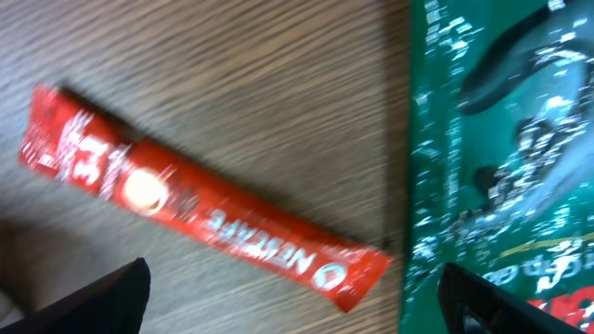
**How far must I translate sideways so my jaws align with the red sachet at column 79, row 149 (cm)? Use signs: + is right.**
-8.1

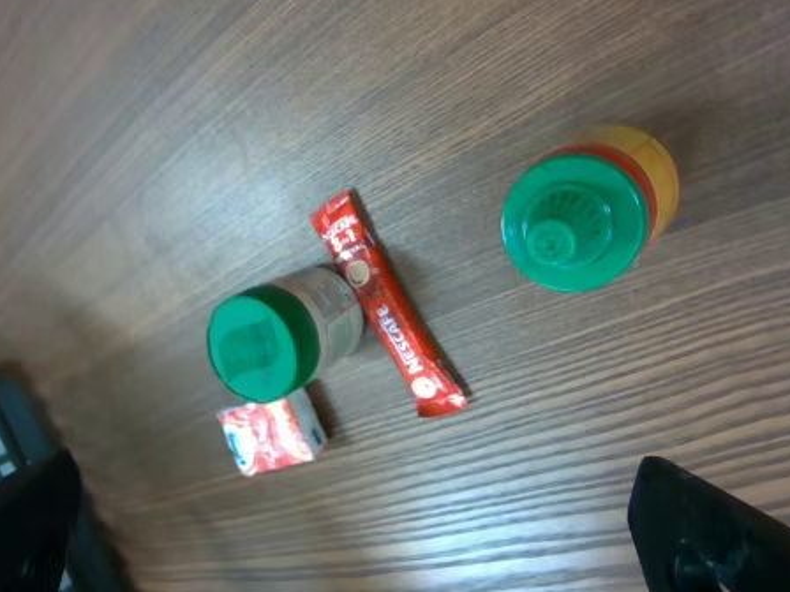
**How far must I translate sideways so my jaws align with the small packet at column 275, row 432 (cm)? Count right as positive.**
-5.7

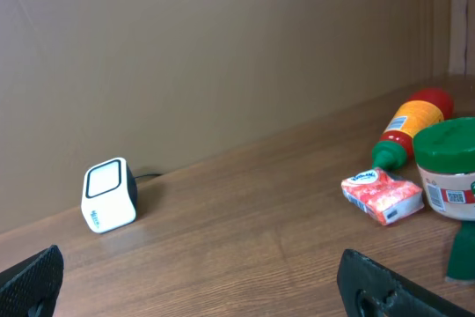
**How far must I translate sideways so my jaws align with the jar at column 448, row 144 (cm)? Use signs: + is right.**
23.4

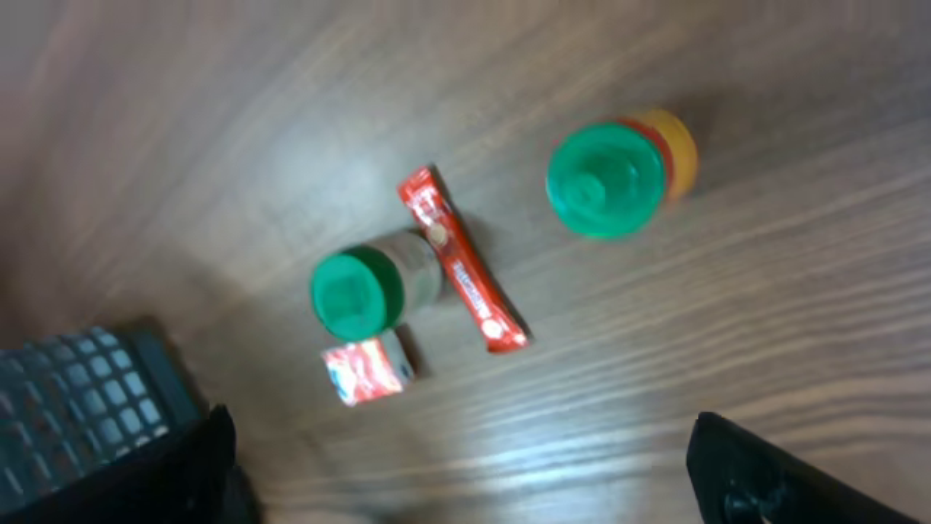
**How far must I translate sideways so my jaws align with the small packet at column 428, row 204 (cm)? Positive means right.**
-2.7

